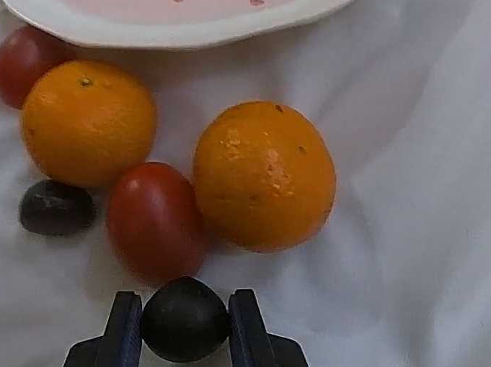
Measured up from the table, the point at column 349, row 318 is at 0.00 m.
